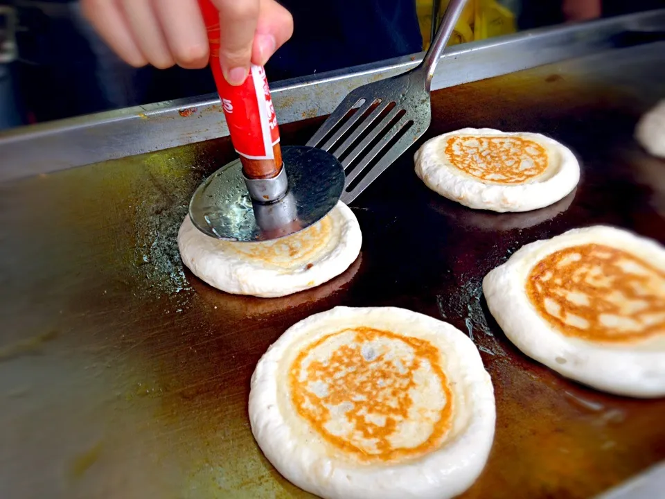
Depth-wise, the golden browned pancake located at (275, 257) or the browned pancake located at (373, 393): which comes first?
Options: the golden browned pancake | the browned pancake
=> the browned pancake
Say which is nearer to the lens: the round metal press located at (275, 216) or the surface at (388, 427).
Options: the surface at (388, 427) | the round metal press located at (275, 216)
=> the surface at (388, 427)
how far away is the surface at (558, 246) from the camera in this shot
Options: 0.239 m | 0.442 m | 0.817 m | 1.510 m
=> 0.442 m
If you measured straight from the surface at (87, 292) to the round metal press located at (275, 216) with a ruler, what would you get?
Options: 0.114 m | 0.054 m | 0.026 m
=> 0.114 m
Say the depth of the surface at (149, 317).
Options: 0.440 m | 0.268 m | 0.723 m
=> 0.440 m
